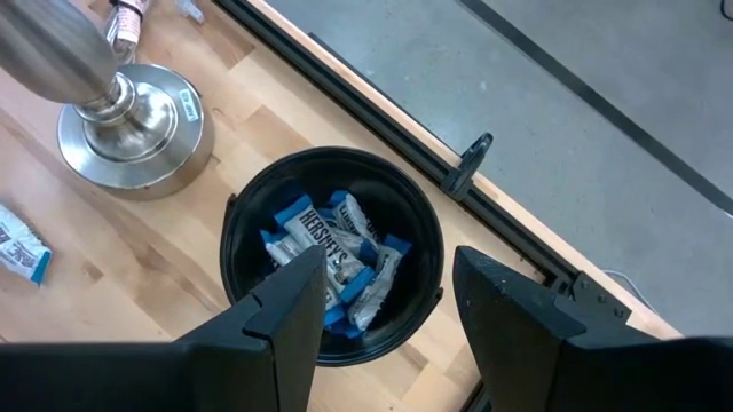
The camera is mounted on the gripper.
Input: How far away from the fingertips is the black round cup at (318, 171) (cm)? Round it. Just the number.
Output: 20
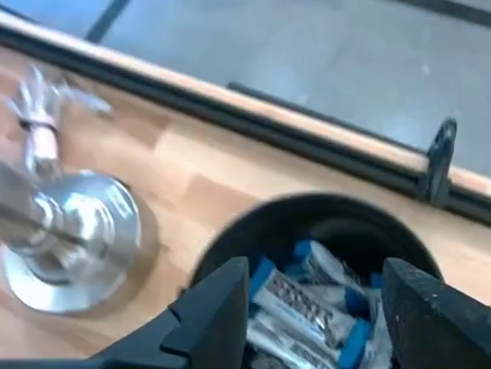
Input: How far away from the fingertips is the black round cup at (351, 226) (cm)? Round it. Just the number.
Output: 17
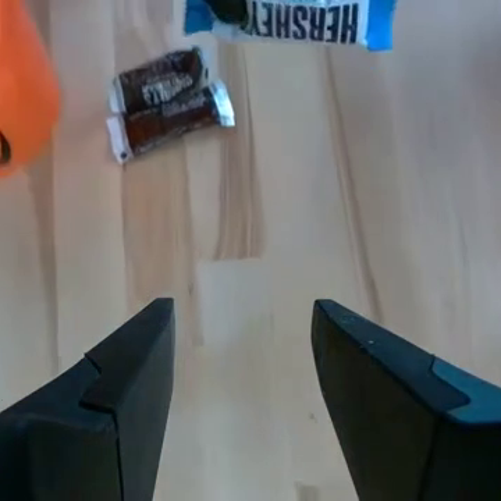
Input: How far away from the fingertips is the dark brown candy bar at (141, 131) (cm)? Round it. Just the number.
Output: 21
